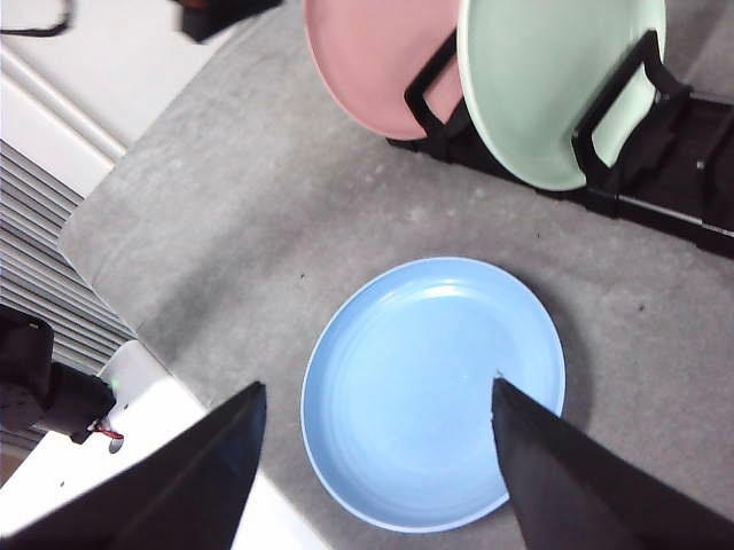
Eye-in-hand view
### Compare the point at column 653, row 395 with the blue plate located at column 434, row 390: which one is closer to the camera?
point at column 653, row 395

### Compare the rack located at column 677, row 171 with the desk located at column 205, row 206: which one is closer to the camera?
rack

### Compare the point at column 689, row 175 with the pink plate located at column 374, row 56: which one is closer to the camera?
point at column 689, row 175

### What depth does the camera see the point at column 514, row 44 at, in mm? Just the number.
352

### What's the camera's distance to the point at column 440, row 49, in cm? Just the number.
47.9

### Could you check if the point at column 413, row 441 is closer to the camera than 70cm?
yes

